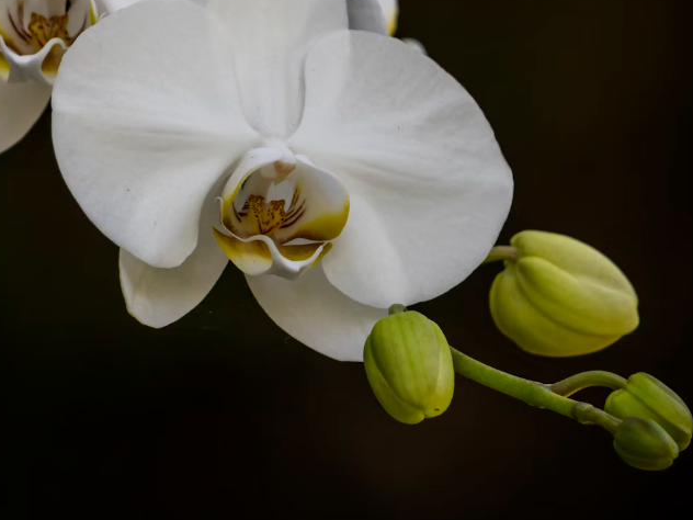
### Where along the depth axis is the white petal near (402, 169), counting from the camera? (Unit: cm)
~28.2 cm

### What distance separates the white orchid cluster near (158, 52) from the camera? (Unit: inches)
~10.9 in

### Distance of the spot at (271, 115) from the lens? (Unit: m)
~0.286 m

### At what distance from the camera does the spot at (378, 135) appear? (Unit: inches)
~11.1 in

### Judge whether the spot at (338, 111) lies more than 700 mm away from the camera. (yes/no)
no

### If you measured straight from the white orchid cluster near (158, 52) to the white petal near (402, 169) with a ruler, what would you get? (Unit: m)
~0.052 m

